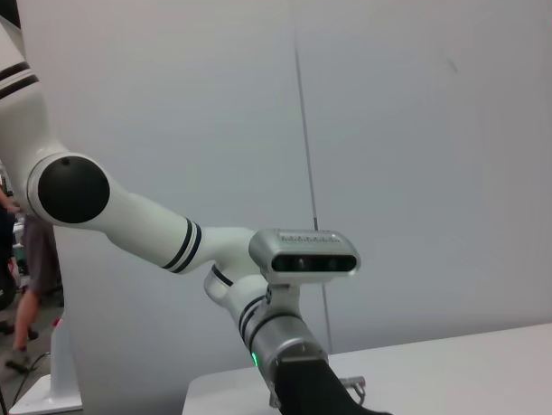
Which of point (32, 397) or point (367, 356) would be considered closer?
point (367, 356)

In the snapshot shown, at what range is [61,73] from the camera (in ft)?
2.860

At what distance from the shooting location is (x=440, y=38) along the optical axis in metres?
0.882

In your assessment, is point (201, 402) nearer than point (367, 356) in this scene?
Yes

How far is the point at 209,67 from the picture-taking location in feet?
2.901

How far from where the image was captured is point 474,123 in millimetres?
896

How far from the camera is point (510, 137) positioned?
2.944 ft

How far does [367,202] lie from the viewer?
914 mm

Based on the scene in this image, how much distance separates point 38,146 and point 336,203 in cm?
53.2

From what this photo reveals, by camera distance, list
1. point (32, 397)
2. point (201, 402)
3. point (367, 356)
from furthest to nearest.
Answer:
point (32, 397) → point (367, 356) → point (201, 402)

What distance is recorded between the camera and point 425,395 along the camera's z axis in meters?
0.695

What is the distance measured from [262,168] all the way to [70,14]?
0.383 metres

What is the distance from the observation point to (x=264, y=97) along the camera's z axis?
89.3 centimetres

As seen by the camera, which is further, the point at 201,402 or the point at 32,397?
the point at 32,397

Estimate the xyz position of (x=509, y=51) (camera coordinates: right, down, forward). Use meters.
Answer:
(0.373, -0.249, 0.882)

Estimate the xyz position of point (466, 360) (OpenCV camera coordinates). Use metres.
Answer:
(0.275, 0.220, 0.794)

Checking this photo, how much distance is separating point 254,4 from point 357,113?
0.238m

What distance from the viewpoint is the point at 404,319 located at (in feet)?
3.055

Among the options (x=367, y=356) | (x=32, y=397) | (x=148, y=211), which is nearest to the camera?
(x=148, y=211)

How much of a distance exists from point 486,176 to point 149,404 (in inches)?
26.64

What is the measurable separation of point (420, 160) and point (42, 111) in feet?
2.005

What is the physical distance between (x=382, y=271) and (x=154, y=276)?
380 mm

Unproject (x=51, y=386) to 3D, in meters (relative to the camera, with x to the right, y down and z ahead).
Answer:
(-0.853, 0.679, 2.098)
